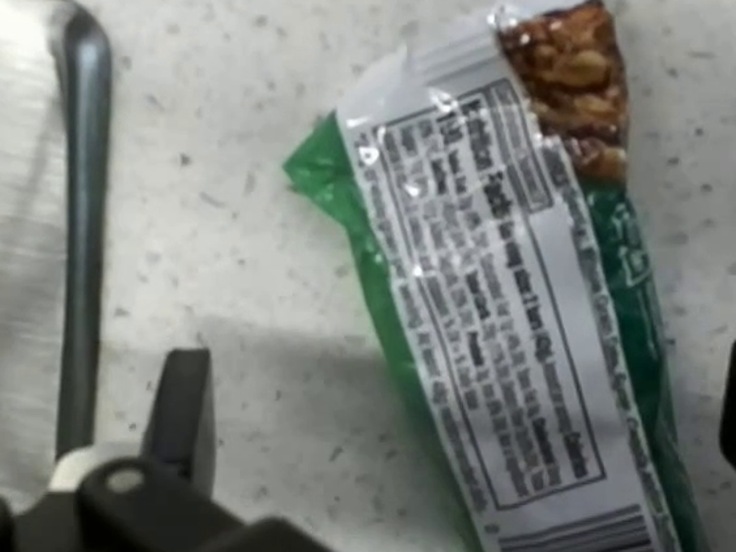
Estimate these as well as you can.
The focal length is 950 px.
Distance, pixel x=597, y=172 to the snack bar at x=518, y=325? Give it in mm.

26 mm

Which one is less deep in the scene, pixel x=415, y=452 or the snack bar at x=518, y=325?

the snack bar at x=518, y=325

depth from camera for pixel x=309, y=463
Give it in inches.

7.5 in

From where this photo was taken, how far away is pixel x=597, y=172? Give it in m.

0.148 m

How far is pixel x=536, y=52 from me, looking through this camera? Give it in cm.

14.6 cm

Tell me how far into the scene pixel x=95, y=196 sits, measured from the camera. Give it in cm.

16.5 cm

